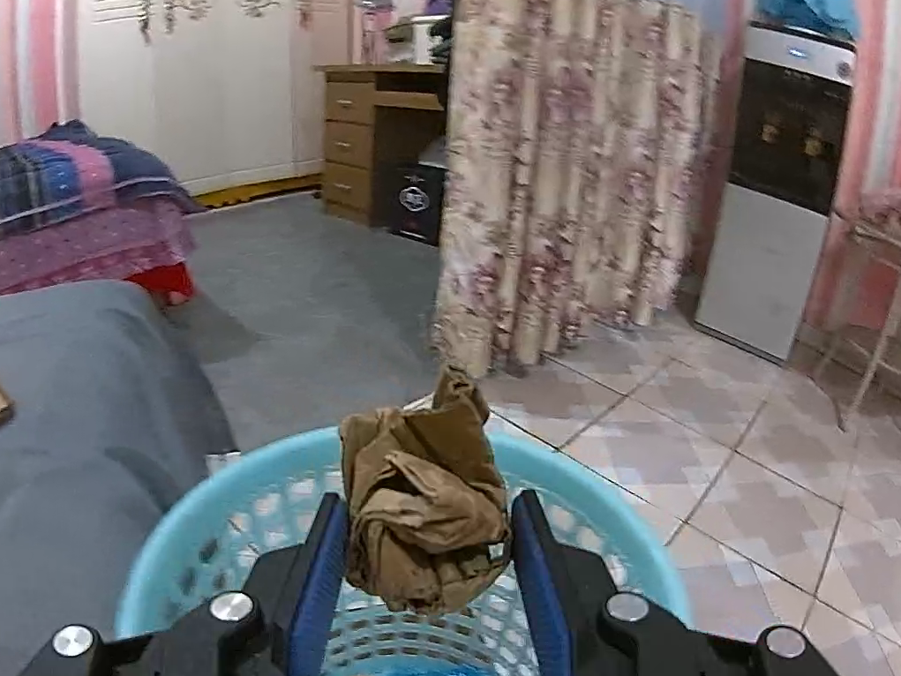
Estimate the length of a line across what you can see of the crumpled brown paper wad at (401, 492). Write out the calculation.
True size ≈ 3.5 cm
Edges: (344, 495), (505, 488)
Size in pixels = √((505 - 344)² + (495 - 488)²) = 161 px
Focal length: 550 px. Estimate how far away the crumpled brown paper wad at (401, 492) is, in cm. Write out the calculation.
Depth = focal length × true size / size in pixels = 550 × 3.5 / 161 = 12.0 cm
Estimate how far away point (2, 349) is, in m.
0.378
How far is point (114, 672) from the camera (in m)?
0.060
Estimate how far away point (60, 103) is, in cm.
230.5
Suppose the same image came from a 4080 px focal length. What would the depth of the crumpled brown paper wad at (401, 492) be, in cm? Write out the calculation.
Depth = focal length × true size / size in pixels = 4080 × 3.5 / 161 = 88.7 cm
